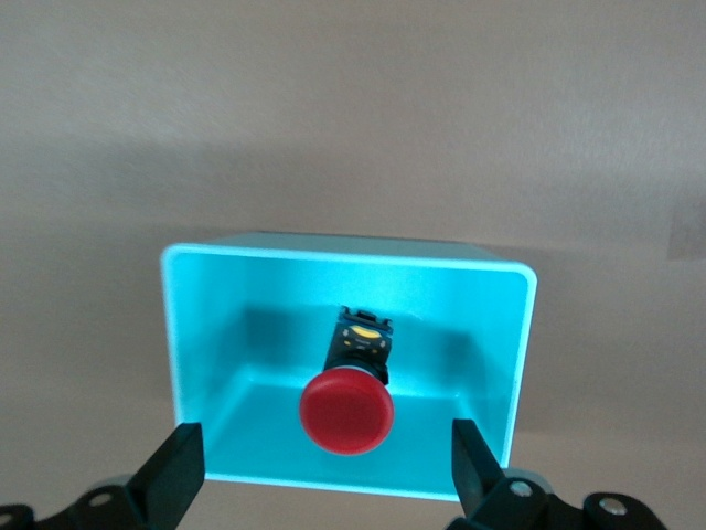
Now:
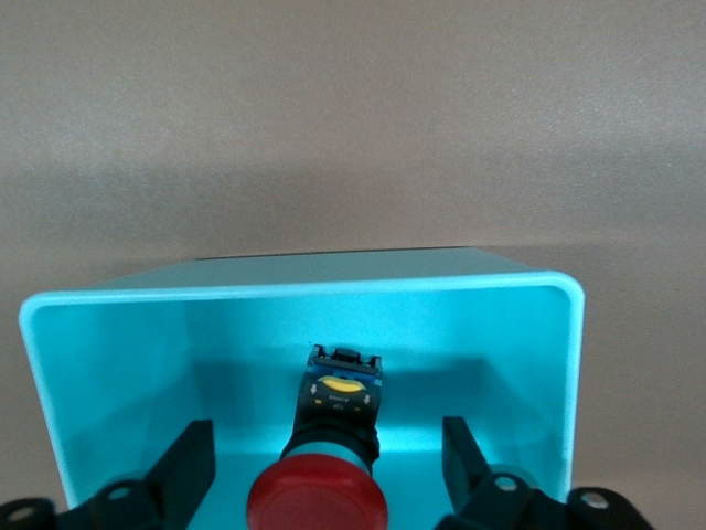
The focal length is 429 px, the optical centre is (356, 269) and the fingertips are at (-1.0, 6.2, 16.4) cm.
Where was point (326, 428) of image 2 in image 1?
[353, 358]
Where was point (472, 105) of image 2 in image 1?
[480, 136]
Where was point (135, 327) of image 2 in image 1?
[218, 275]
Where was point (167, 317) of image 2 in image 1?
[235, 271]
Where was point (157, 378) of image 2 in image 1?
[223, 318]
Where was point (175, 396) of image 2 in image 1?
[233, 335]
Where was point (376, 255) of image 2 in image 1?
[397, 241]
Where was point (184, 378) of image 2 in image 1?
[240, 321]
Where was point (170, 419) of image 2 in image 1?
[228, 352]
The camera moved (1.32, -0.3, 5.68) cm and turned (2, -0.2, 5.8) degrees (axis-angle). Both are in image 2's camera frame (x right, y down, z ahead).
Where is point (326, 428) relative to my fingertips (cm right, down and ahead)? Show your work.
Same point in image 1: (353, 358)
Lens distortion: small
Corrected for the turn = (353, 358) rotated by (-2, 0.2, -5.8) degrees = (364, 373)
Shift in y = 373 − 428 = -55 px
Pixels from centre = 373 − 269 = 104 px
Depth = (focal length × move down − pixels from centre × move ahead) / shift = (429 × (-0.3) − 104 × 5.68) / (-55) = (-128.7 − 590.72) / (-55) = -719.42 / (-55) = 13.1 cm
Right of the camera = (x − centre x) × depth / focal length = (326 − 356) × 13.1 / 429 = -0.9 cm
Down from the camera = (y − centre y) × depth / focal length = (428 − 269) × 13.1 / 429 = 4.9 cm
Offset = (right, down, depth) − fingertips = (-0.9, 4.9, 13.1) − (-1.0, 6.2, 16.4) = (0.1, -1.3, -3.3) cm
Between the fingers? maybe
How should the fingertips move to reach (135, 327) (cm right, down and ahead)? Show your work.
Same point in image 1: (218, 275)
Lens distortion: small
Corrected for the turn = (218, 275) rotated by (-2, 0.2, -5.8) degrees = (221, 304)
Shift in x = 221 − 135 = 86 px
Pixels from centre = 221 − 356 = -135 px
Depth = (focal length × move right − pixels from centre × move ahead) / shift = (429 × 1.32 − (-135) × 5.68) / 86 = (566.28 − (-766.8)) / 86 = 1333.08 / 86 = 15.5 cm
Right of the camera = (x − centre x) × depth / focal length = (135 − 356) × 15.5 / 429 = -8.0 cm
Down from the camera = (y − centre y) × depth / focal length = (327 − 269) × 15.5 / 429 = 2.1 cm
Offset = (right, down, depth) − fingertips = (-8.0, 2.1, 15.5) − (-1.0, 6.2, 16.4) = (-7.0, -4.1, -0.9) cm
Between the fingers? no
